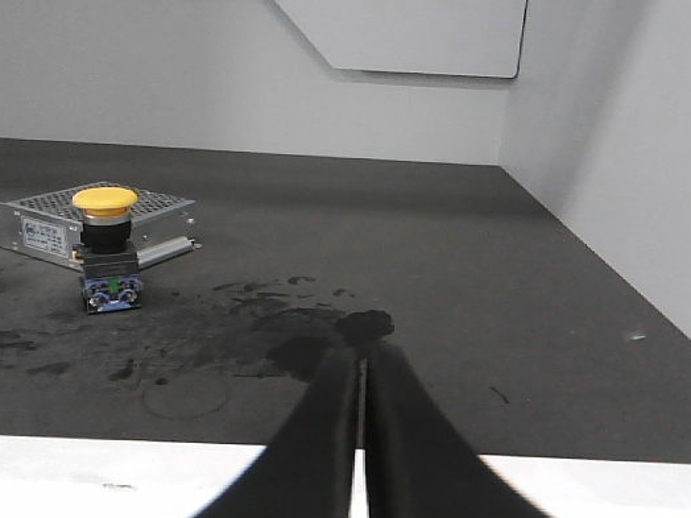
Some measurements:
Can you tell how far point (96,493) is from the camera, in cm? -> 24.3 cm.
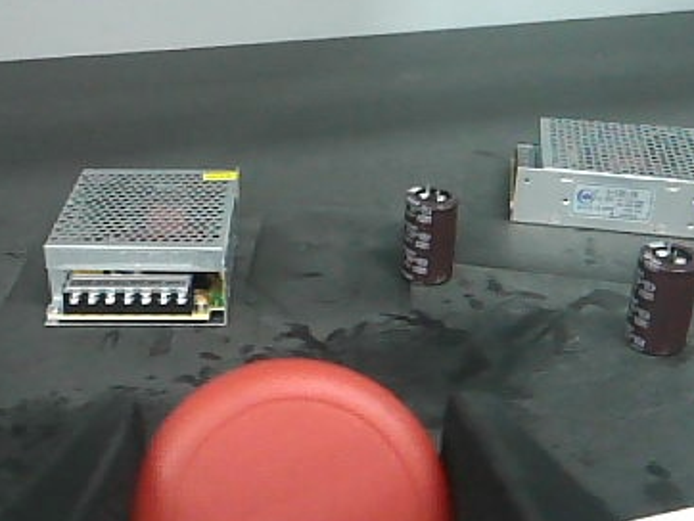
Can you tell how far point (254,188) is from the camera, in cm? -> 66.7 cm.
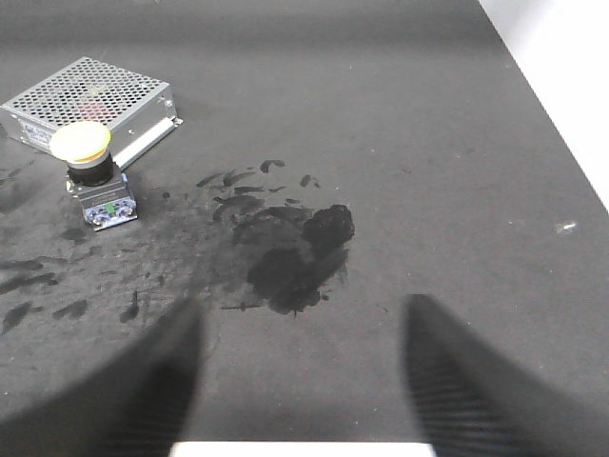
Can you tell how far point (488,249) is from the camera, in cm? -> 34.8 cm.
